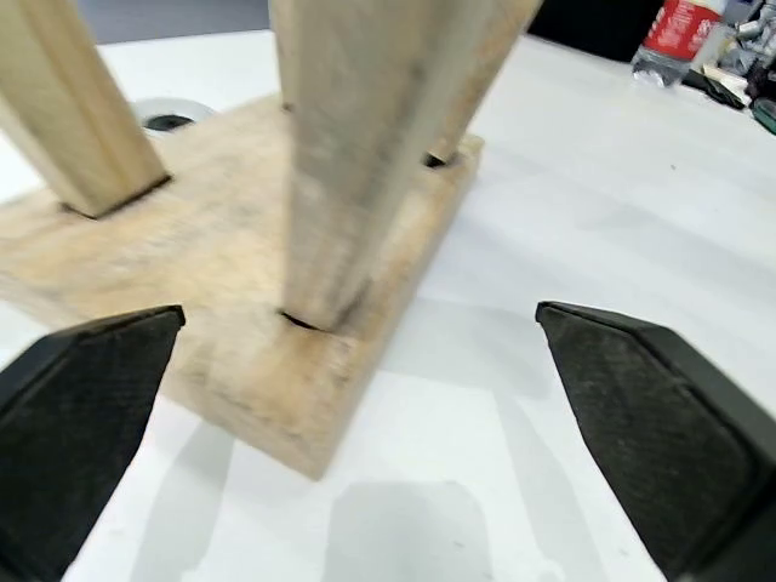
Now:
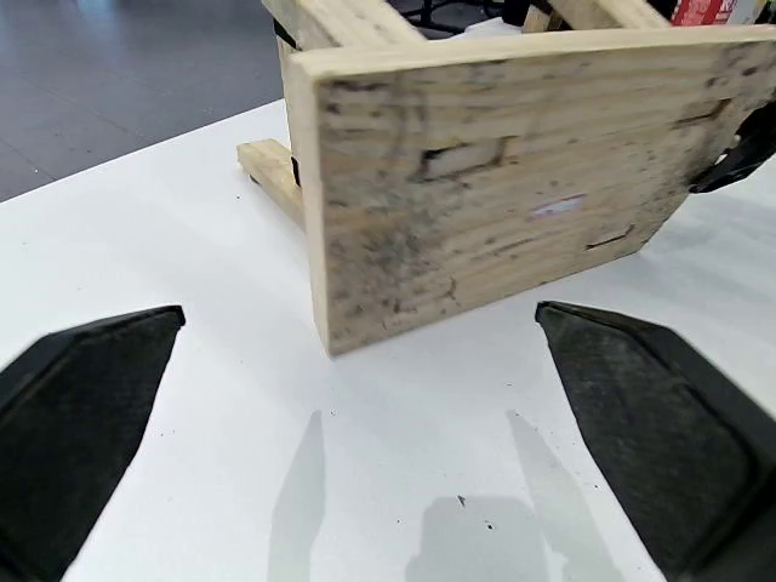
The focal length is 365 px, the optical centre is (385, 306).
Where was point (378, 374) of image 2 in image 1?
[225, 440]
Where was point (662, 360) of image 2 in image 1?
on the gripper
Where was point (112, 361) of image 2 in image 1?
on the gripper
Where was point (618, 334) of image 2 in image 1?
on the gripper
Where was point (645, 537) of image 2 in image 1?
on the gripper
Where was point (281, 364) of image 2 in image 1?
hidden
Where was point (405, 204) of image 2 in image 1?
moved
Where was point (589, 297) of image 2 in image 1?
hidden
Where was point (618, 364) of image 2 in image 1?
on the gripper
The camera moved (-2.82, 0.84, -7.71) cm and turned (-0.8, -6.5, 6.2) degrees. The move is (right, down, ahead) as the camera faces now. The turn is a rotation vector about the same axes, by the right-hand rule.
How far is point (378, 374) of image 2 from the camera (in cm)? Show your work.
In image 1: (225, 440)
Lens distortion: small
Corrected for the turn = (225, 440) rotated by (0.8, 6.5, -6.2) degrees = (287, 443)
Shift in x = 287 − 378 = -91 px
Pixels from centre = 287 − 385 = -98 px
Depth = (focal length × move right − pixels from centre × move ahead) ÷ shift = (365 × (-2.82) − (-98) × (-7.71)) ÷ (-91) = (-1029.3 − 755.58) ÷ (-91) = -1784.88 ÷ (-91) = 19.6 cm
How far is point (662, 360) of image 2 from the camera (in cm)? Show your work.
In image 1: it moves with the camera, so can't triangulate
Depth by eye ≈ 5.9 cm
